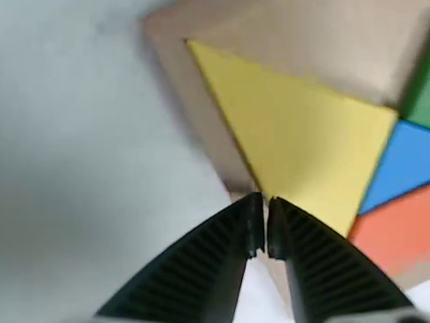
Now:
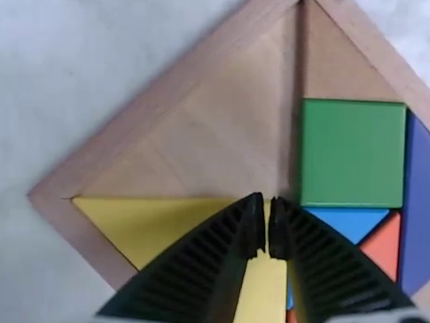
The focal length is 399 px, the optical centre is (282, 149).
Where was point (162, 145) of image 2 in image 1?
[289, 13]
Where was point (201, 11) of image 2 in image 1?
out of view
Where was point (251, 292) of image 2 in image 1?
[329, 186]
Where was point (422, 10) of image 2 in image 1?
out of view
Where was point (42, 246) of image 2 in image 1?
[140, 79]
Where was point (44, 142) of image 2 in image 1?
out of view
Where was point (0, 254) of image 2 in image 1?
[95, 74]
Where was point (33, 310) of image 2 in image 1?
[115, 139]
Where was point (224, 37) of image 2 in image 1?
out of view
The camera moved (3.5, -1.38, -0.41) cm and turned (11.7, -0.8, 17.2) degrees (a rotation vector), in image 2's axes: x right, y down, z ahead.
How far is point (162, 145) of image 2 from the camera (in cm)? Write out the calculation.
Match in image 1: (289, 13)
Lens distortion: small
Corrected for the turn = (289, 13) rotated by (-11.7, 0.8, -17.2) degrees = (267, 101)
Parallax in x = 267 - 162 = 105 px
Pixels from centre = 267 - 282 = -15 px
Depth = (focal length * move right - pixels from centre * move ahead) / parallax = (399 * 3.5 - (-15) * (-0.41)) / 105 = (1396.5 - 6.15) / 105 = 1390.35 / 105 = 13.2 cm
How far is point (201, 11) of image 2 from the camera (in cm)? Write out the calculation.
Match in image 1: out of view, so can't triangulate
Depth ~ 13.4 cm
